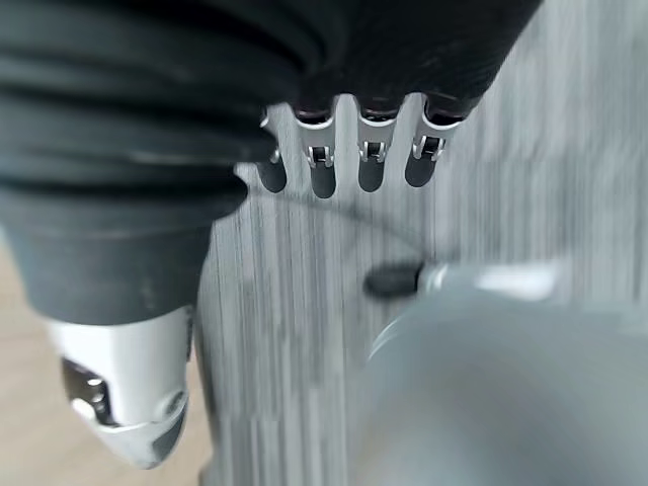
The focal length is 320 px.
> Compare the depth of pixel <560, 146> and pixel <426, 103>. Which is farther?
Pixel <560, 146>
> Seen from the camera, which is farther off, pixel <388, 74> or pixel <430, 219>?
Pixel <430, 219>
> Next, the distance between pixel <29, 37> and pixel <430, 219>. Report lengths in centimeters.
59.0 centimeters
